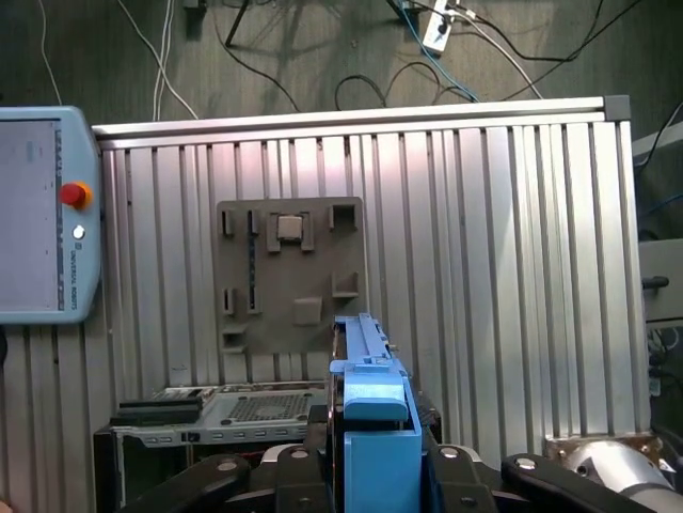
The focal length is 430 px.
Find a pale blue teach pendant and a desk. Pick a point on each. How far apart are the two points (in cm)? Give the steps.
Pale blue teach pendant: pixel (43, 204), depth ≈ 57.5 cm
Desk: pixel (512, 268), depth ≈ 61.4 cm
Gap across the image ≈ 66.4 cm
Depth gap = 61.4 - 57.5 = 3.9 cm
Straight-line distance = sqrt(gap across the image^2 + depth gap^2) = sqrt(66.4^2 + 3.9^2) = 66.5 cm
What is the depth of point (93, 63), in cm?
146.5
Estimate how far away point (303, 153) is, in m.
0.615
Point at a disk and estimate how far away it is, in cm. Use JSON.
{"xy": [374, 422], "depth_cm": 12.0}
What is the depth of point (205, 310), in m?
0.609
